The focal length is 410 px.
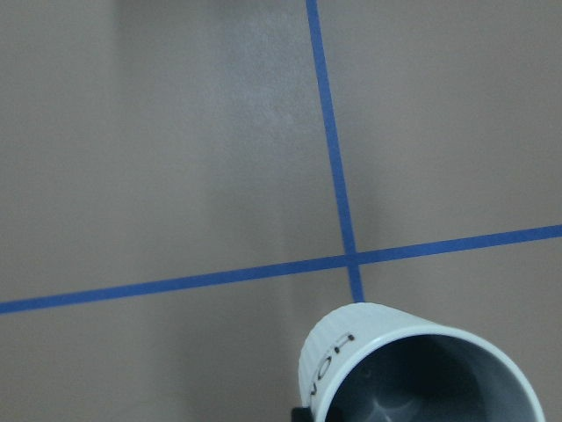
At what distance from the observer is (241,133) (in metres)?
0.359

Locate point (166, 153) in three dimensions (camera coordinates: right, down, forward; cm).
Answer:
(-10.3, -5.0, 36.1)

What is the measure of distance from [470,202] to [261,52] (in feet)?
0.735

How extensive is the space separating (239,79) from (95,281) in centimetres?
21.8

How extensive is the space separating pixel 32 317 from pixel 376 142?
33.2 cm

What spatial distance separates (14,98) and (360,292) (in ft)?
1.181

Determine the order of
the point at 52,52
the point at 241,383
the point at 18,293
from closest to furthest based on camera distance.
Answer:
the point at 241,383, the point at 18,293, the point at 52,52

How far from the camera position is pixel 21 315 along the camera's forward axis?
350mm

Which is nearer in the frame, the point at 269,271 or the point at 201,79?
the point at 269,271

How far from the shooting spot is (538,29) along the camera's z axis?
354 mm

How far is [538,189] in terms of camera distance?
1.098 feet

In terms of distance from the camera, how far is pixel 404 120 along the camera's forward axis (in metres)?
0.351

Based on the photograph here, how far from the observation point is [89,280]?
35.0cm

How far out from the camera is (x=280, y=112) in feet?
1.179

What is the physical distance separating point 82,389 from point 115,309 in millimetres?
70

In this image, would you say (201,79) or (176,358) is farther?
(201,79)

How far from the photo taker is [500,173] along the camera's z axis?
339 millimetres

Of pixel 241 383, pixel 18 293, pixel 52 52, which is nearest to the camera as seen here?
pixel 241 383

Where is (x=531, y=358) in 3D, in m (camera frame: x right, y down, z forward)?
(0.195, 0.116, 0.316)

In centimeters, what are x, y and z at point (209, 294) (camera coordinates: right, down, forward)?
(-6.1, 7.2, 34.2)

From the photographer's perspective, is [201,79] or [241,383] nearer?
[241,383]

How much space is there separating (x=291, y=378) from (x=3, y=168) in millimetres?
317

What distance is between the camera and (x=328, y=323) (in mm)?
219
